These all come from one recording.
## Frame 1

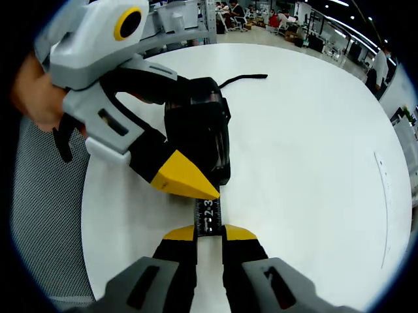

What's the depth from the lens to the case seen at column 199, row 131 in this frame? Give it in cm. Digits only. 8.7
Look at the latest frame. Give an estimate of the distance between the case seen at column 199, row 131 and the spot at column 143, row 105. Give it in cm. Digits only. 18.3
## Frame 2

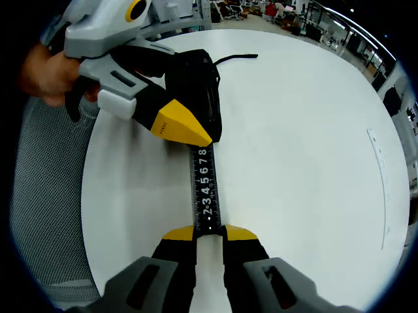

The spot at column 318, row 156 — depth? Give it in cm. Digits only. 14.0
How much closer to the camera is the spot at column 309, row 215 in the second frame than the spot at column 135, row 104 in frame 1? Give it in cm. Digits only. 9.6
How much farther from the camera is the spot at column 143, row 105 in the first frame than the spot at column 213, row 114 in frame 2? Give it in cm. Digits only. 9.3
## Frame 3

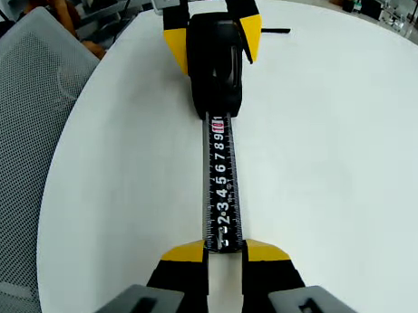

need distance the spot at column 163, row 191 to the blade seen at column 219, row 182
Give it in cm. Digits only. 4.7
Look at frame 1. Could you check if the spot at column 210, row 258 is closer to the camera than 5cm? No
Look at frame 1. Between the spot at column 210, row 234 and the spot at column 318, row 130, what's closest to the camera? spot at column 210, row 234
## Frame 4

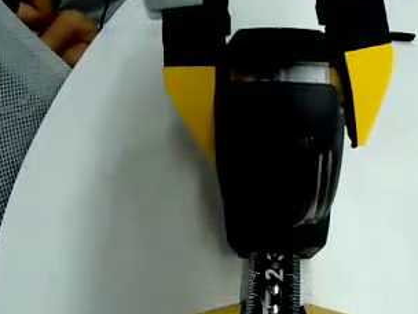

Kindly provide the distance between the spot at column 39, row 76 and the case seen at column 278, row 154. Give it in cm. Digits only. 27.4
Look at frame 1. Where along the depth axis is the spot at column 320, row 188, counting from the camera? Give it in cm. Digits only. 12.8
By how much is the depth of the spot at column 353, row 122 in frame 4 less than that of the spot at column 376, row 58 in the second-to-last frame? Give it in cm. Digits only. 11.9
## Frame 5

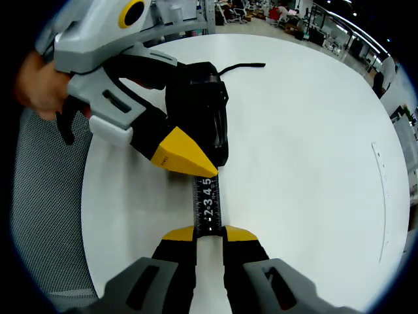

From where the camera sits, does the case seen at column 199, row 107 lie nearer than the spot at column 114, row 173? Yes
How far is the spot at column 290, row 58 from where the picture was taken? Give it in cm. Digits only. 23.9
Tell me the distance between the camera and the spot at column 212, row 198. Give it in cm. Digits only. 11.8
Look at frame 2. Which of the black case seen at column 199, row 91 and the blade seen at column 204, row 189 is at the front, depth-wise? black case
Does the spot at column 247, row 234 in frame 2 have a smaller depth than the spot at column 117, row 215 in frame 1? Yes
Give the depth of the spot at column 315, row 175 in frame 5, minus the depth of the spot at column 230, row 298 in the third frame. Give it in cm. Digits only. 2.9
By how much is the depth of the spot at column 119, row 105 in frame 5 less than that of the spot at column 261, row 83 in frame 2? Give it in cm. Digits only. 11.8
